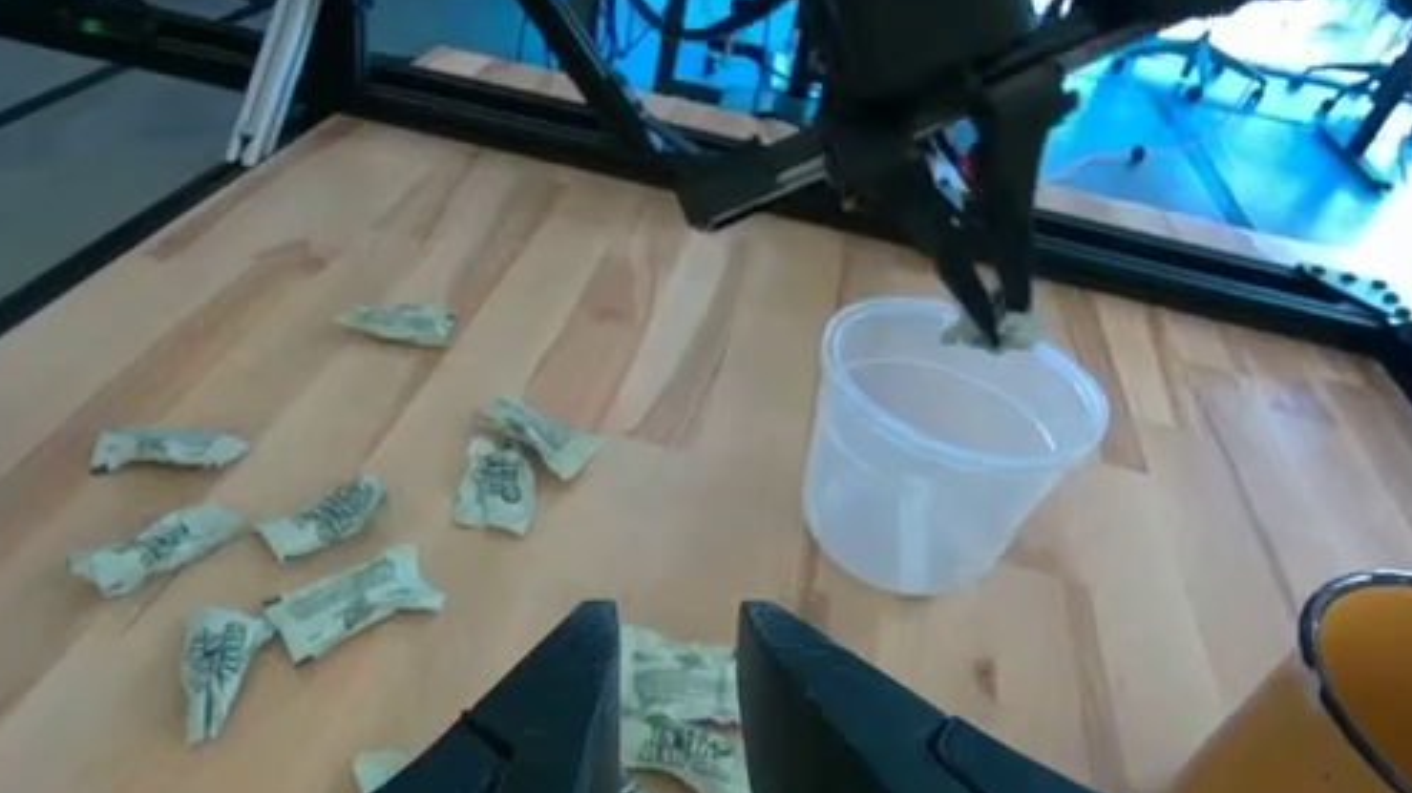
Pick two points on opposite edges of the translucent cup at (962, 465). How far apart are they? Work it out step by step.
Physical span ≈ 8.5 cm
Endpoints: (817, 408), (1043, 497)
Span in the image = √((1043 − 817)² + (497 − 408)²) = 243 px
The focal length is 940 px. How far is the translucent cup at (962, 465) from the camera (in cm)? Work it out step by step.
Depth = focal length × physical span / span in the image = 940 × 8.5 / 243 = 32.9 cm
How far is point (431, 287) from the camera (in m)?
0.503
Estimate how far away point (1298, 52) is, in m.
3.720
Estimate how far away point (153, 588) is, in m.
0.325
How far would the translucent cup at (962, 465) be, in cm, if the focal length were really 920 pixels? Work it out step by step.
Depth = focal length × physical span / span in the image = 920 × 8.5 / 243 = 32.2 cm
